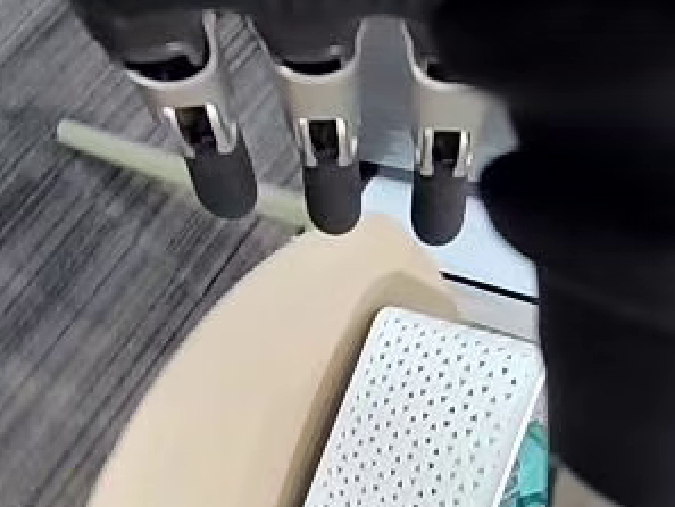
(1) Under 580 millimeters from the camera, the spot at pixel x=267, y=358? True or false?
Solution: True.
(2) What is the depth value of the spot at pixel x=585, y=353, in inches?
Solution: Roughly 4 inches.
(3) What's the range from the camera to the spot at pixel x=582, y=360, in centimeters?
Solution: Roughly 9 centimeters.
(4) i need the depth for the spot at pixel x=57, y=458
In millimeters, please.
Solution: Roughly 789 millimeters.
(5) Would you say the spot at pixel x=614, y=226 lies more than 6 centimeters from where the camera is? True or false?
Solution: True.
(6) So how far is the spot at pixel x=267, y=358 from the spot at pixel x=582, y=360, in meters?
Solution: Roughly 0.35 meters.
